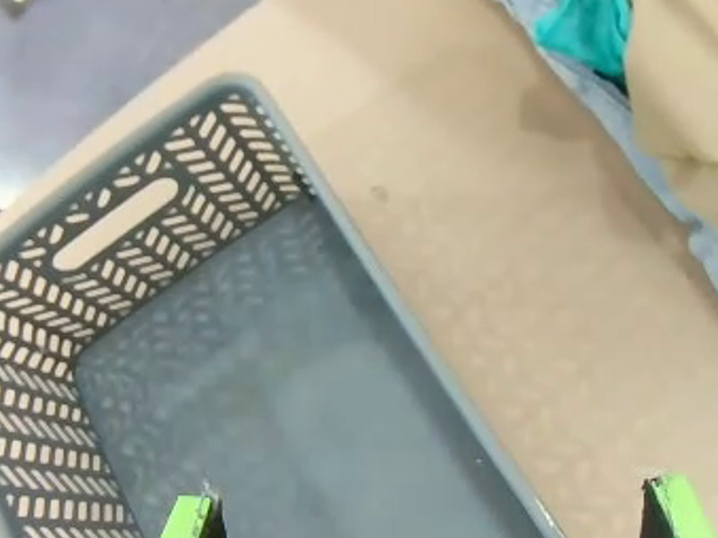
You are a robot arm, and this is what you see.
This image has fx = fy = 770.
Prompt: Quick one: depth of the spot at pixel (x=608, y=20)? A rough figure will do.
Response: The scene depth at the spot at pixel (x=608, y=20) is 36 centimeters.

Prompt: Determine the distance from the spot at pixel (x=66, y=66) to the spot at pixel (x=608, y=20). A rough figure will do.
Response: A straight line from the spot at pixel (x=66, y=66) to the spot at pixel (x=608, y=20) would be 173 centimeters long.

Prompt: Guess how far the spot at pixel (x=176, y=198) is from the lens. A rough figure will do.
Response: The distance from the camera to the spot at pixel (x=176, y=198) is 42 centimeters.

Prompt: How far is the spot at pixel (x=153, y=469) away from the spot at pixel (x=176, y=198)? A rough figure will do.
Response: The Euclidean distance from the spot at pixel (x=153, y=469) to the spot at pixel (x=176, y=198) measures 17 centimeters.

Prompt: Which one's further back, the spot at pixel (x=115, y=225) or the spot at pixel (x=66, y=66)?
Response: Depth comparison of the spot at pixel (x=115, y=225) and the spot at pixel (x=66, y=66): the farther is the spot at pixel (x=66, y=66).

